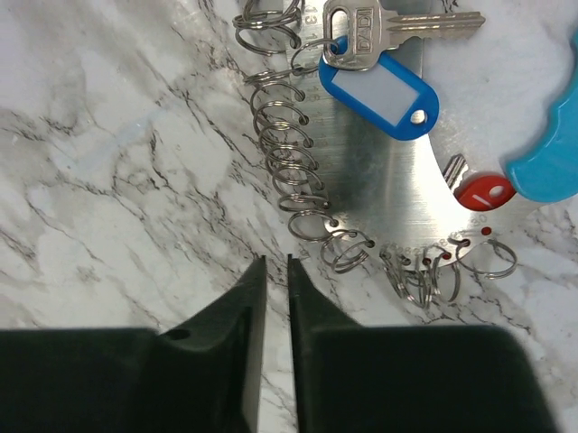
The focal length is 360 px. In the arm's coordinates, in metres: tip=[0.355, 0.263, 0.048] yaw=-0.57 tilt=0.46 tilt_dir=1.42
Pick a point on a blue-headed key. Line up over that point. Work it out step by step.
Blue-headed key: pixel (545, 175)
Spot straight below the gripper: (291, 231)
Gap right in the image ≈ 0.102 m
Gap up in the image ≈ 0.038 m
Image right, in the arm's axes = (cos(yaw), sin(yaw)) = (cos(-0.57), sin(-0.57)) = (0.842, -0.540)
Image up, in the arm's axes = (-sin(yaw), cos(yaw)) = (0.540, 0.842)
Move = gap right · image right + gap up · image up = 0.102 · (0.842, -0.540) + 0.038 · (0.540, 0.842) = (0.106, -0.023) m
Target = tip + move = (0.355, 0.263) + (0.106, -0.023) = (0.461, 0.240) m
Length of the move = √(0.106² + (-0.023)²) = 0.108 m
Lined up before the move (within 0.02 m)? 0.108 ≥ 0.02, so no
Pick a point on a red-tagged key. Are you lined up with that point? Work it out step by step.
Red-tagged key: pixel (489, 191)
Spot straight below the gripper: (291, 231)
Gap right in the image ≈ 0.084 m
Gap up in the image ≈ 0.028 m
Image right, in the arm's axes = (cos(yaw), sin(yaw)) = (cos(-0.57), sin(-0.57)) = (0.842, -0.540)
Image up, in the arm's axes = (-sin(yaw), cos(yaw)) = (0.540, 0.842)
Move = gap right · image right + gap up · image up = 0.084 · (0.842, -0.540) + 0.028 · (0.540, 0.842) = (0.086, -0.022) m
Target = tip + move = (0.355, 0.263) + (0.086, -0.022) = (0.441, 0.241) m
Length of the move = √(0.086² + (-0.022)²) = 0.089 m
Lined up (within 0.02 m)? 0.089 ≥ 0.02, so no
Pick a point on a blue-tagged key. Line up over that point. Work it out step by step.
Blue-tagged key: pixel (386, 94)
Spot straight below the gripper: (291, 231)
Gap right in the image ≈ 0.038 m
Gap up in the image ≈ 0.066 m
Image right, in the arm's axes = (cos(yaw), sin(yaw)) = (cos(-0.57), sin(-0.57)) = (0.842, -0.540)
Image up, in the arm's axes = (-sin(yaw), cos(yaw)) = (0.540, 0.842)
Move = gap right · image right + gap up · image up = 0.038 · (0.842, -0.540) + 0.066 · (0.540, 0.842) = (0.068, 0.035) m
Target = tip + move = (0.355, 0.263) + (0.068, 0.035) = (0.423, 0.298) m
Length of the move = √(0.068² + 0.035²) = 0.076 m
Lined up before the move (within 0.02 m)? 0.076 ≥ 0.02, so no
